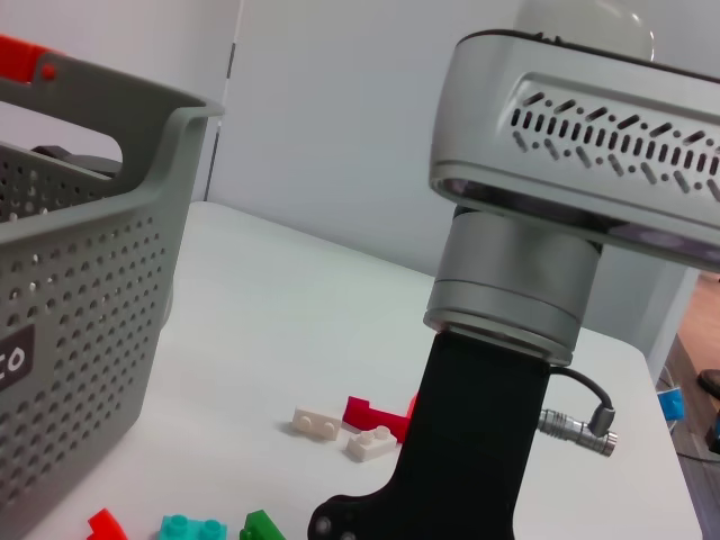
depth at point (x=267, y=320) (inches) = 24.0
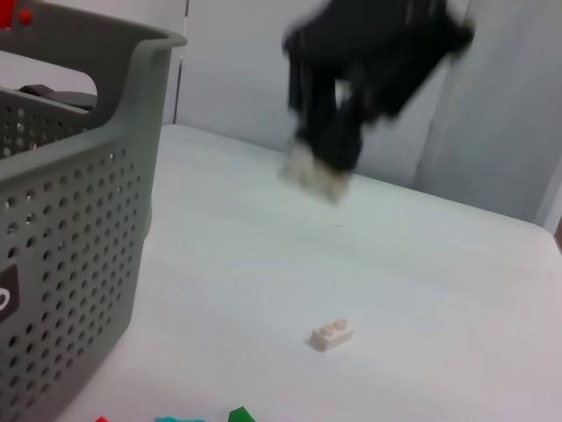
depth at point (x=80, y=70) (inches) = 13.5
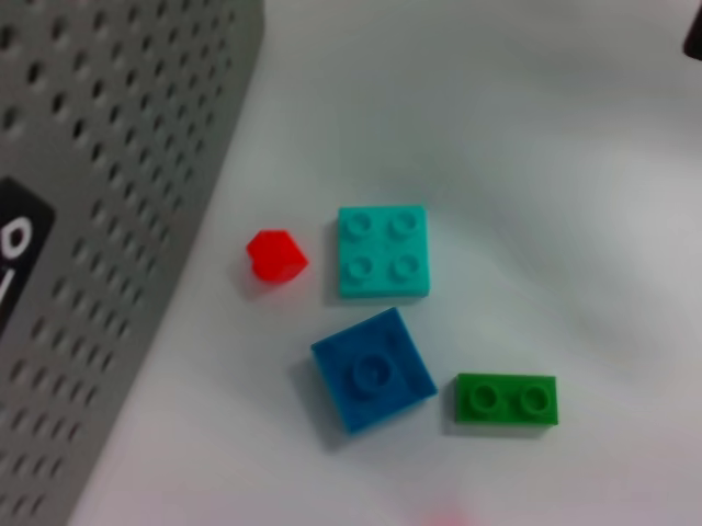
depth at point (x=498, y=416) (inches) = 8.4
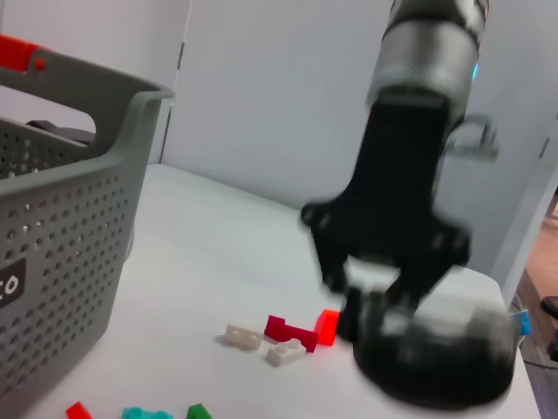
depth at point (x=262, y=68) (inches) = 33.9
